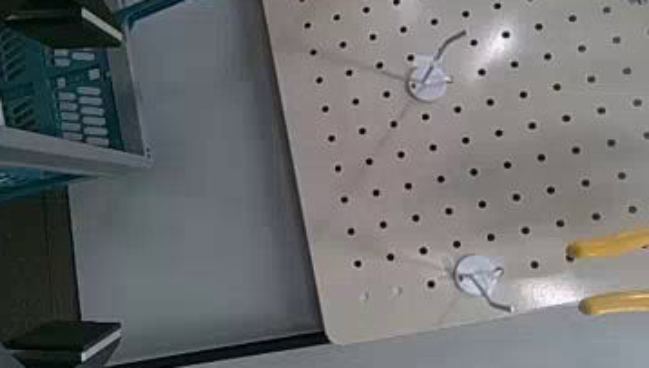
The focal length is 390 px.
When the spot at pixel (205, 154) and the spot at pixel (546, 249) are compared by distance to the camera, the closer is the spot at pixel (546, 249).
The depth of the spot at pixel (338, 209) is 35.5cm.
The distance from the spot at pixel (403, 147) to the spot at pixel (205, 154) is 20.0cm.
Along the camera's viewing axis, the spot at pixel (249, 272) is 38.5cm out.
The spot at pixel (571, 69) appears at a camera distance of 35.0cm.
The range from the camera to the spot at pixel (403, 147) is 35.6cm.
